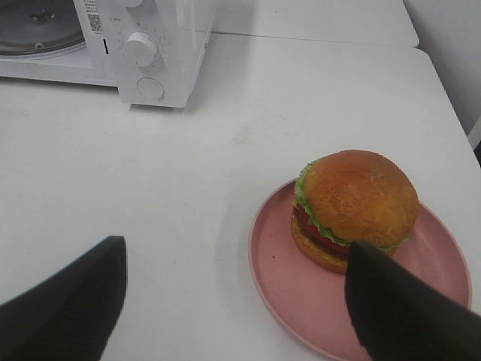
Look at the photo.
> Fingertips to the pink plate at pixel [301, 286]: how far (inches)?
10 inches
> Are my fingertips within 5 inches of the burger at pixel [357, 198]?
no
